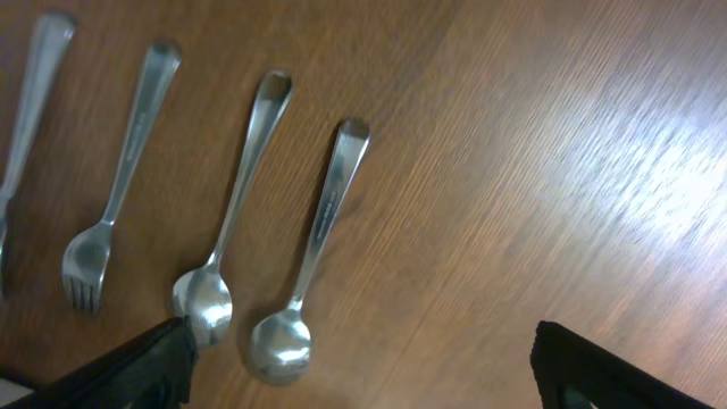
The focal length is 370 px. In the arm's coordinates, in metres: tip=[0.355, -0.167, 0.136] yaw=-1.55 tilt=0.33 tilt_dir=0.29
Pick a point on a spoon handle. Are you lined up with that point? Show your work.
Spoon handle: at (354, 134)
Spot straight below the gripper: (381, 234)
Error right in the image ≈ -0.017 m
Error up in the image ≈ 0.062 m
Image right, in the arm's axes = (cos(yaw), sin(yaw)) = (cos(-1.55), sin(-1.55)) = (0.021, -1.000)
Image up, in the arm's axes = (-sin(yaw), cos(yaw)) = (1.000, 0.021)
Move = error right · image right + error up · image up = -0.017 · (0.021, -1.000) + 0.062 · (1.000, 0.021) = (0.062, 0.018) m
New position = tip + move = (0.355, -0.167) + (0.062, 0.018) = (0.417, -0.149) m
Distance to move = √(0.062² + 0.018²) = 0.065 m
Lined up (within 0.02 m)? 0.065 ≥ 0.02, so no
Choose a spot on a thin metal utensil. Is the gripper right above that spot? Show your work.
Thin metal utensil: at (89, 248)
Spot straight below the gripper: (381, 234)
Error right in the image ≈ -0.191 m
Error up in the image ≈ -0.010 m
Image right, in the arm's axes = (cos(yaw), sin(yaw)) = (cos(-1.55), sin(-1.55)) = (0.021, -1.000)
Image up, in the arm's axes = (-sin(yaw), cos(yaw)) = (1.000, 0.021)
Move = error right · image right + error up · image up = -0.191 · (0.021, -1.000) + (-0.010) · (1.000, 0.021) = (-0.014, 0.191) m
New position = tip + move = (0.355, -0.167) + (-0.014, 0.191) = (0.341, 0.024) m
Distance to move = √((-0.014)² + 0.191²) = 0.192 m
Lined up (within 0.02 m)? 0.192 ≥ 0.02, so no
